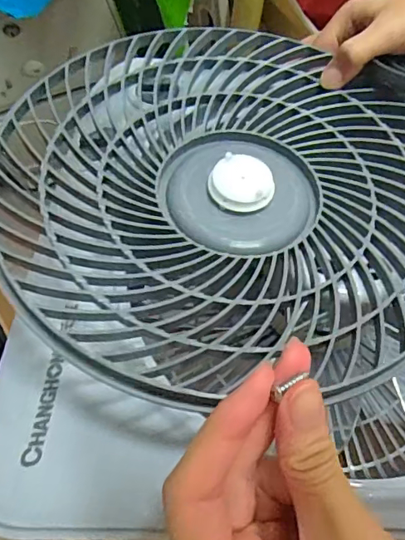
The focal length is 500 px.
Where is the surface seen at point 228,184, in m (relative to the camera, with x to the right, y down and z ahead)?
(0.016, -0.050, 0.280)

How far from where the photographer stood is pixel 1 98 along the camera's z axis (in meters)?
0.82

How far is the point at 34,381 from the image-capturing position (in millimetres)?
255

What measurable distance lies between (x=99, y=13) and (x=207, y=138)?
54.2 centimetres

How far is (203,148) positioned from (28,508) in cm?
20.3

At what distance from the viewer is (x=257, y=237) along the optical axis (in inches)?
10.87

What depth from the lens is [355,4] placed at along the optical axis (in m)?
0.32

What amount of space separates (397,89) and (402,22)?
0.141 ft

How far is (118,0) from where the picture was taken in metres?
0.46

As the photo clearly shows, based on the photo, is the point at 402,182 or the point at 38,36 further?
the point at 38,36

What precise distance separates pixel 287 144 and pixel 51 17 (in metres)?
0.56

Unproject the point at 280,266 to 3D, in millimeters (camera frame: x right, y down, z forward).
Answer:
(44, -3, 268)

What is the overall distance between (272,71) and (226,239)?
137 mm

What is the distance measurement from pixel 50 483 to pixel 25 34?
67.9 cm

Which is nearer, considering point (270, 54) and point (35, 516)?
point (35, 516)

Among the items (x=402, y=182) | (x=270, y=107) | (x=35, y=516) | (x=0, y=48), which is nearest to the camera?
(x=35, y=516)

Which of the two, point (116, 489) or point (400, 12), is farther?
point (400, 12)

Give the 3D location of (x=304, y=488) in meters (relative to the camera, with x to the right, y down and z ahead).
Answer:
(0.035, 0.070, 0.169)

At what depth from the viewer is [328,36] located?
33.3 cm

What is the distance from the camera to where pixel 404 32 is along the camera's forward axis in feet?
0.97

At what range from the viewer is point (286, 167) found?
0.30m

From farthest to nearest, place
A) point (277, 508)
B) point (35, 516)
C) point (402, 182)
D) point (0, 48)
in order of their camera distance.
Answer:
point (0, 48) > point (402, 182) > point (35, 516) > point (277, 508)

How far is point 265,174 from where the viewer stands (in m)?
0.28
